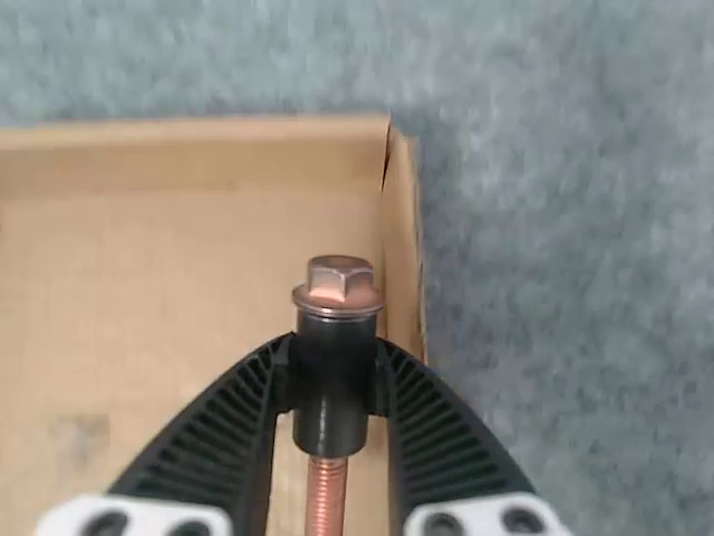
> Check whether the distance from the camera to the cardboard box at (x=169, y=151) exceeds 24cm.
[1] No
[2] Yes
[1]
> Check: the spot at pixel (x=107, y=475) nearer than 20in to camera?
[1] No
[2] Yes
[2]
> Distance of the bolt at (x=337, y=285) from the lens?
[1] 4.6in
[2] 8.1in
[1]
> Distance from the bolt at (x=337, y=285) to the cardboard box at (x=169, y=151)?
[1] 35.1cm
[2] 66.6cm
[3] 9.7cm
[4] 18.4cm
[3]
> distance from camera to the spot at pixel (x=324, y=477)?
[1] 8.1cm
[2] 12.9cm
[2]
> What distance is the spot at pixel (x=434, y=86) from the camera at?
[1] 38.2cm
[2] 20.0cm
[2]
